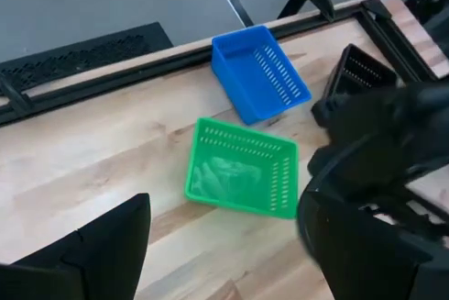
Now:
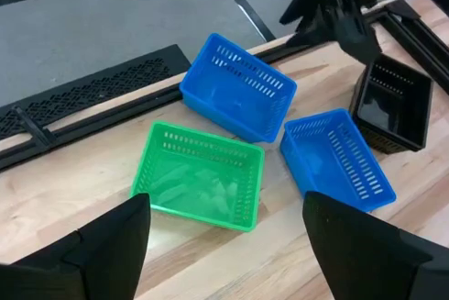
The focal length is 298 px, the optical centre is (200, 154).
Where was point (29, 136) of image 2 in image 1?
[6, 100]
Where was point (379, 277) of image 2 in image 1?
on the gripper
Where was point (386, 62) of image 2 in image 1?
[359, 56]
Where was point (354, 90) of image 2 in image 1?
[328, 80]
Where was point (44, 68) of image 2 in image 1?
[13, 35]
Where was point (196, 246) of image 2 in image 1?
[173, 217]
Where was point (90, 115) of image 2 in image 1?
[71, 83]
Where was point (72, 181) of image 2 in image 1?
[51, 148]
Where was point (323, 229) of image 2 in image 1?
on the gripper
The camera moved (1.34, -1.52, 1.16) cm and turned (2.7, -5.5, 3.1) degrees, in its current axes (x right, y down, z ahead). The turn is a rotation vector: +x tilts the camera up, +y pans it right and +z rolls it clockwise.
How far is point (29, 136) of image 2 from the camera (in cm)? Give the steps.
Same point in image 1: (6, 100)
Lens distortion: small
With the camera's turn undone = (6, 100) rotated by (-2.7, 5.5, -3.1) degrees = (43, 126)
Shift in x = 43 - 29 = 14 px
Pixels from centre = 43 - 200 = -157 px
Depth = (focal length * move right - pixels from centre * move ahead) / shift = (298 * 1.34 - (-157) * 1.16) / 14 = (399.32 - (-182.12)) / 14 = 581.44 / 14 = 41.5 cm
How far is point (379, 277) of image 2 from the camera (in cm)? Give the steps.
Same point in image 1: it moves with the camera, so can't triangulate
Depth: about 6.8 cm
